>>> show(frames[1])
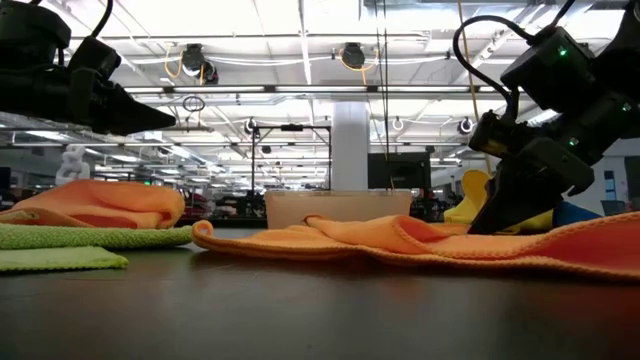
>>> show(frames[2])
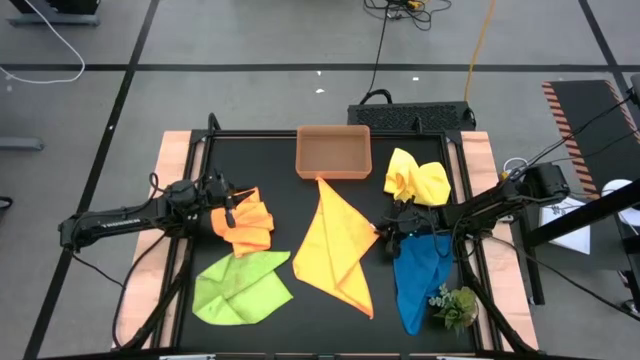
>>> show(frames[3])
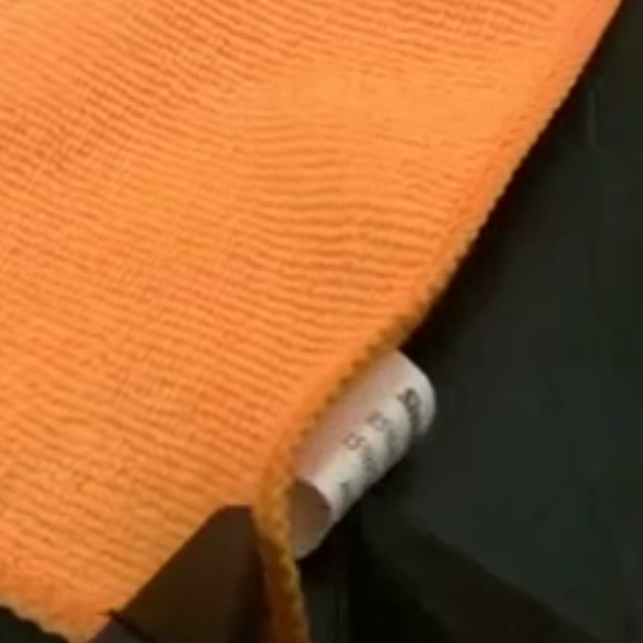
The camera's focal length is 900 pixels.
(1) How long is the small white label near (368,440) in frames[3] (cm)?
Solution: 2.3 cm.
